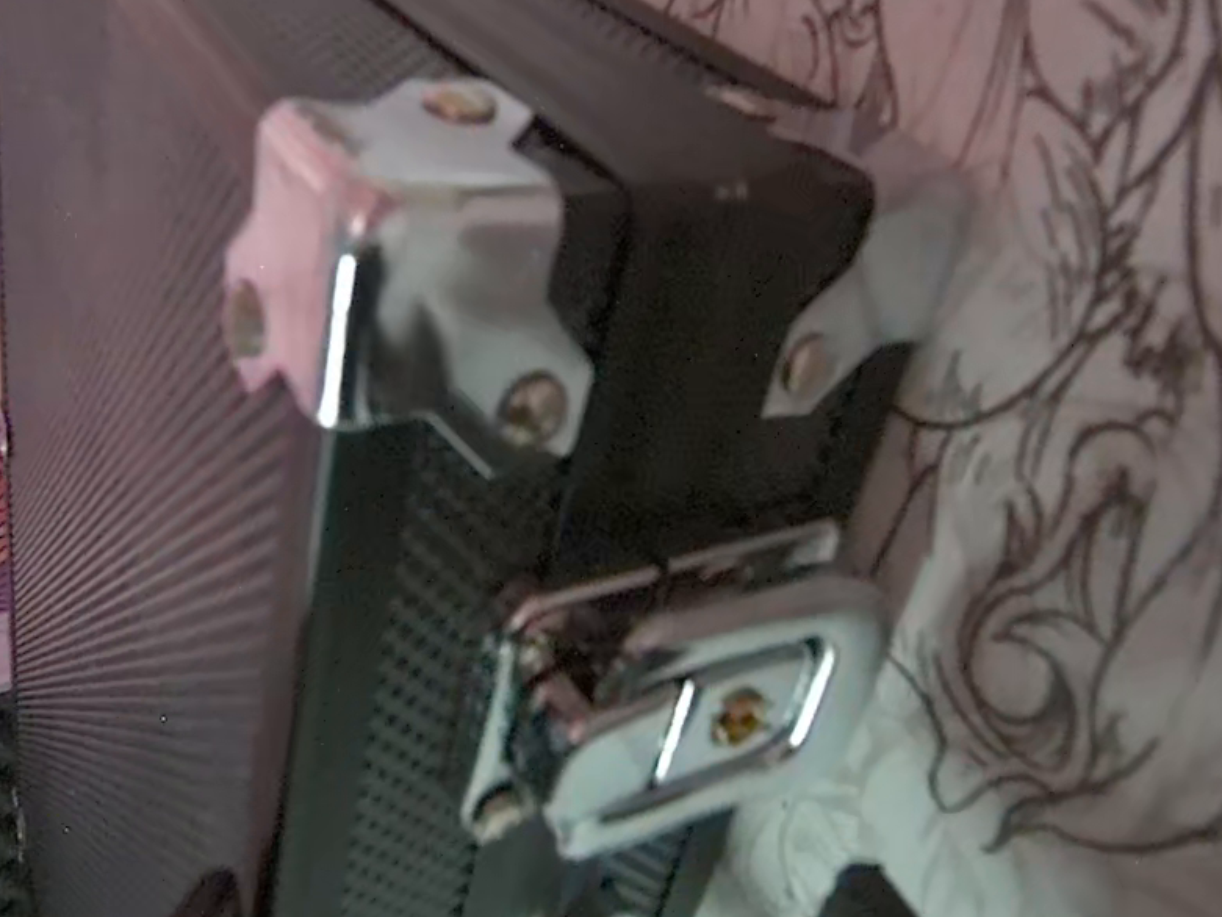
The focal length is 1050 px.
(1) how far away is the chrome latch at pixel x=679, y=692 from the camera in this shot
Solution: 9.1 centimeters.
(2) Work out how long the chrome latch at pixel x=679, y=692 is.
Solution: 4.0 centimeters.
